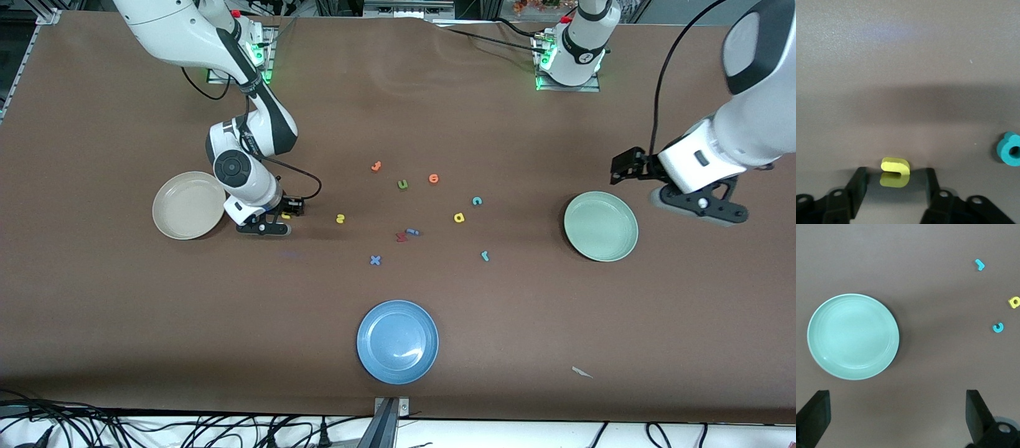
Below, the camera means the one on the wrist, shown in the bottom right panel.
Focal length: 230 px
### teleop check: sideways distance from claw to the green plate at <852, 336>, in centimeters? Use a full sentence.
The side-to-side move that centers the gripper on the green plate at <852, 336> is 12.7 centimeters left.

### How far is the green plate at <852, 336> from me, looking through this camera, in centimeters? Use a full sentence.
The estimated depth of the green plate at <852, 336> from the camera is 52.0 centimeters.

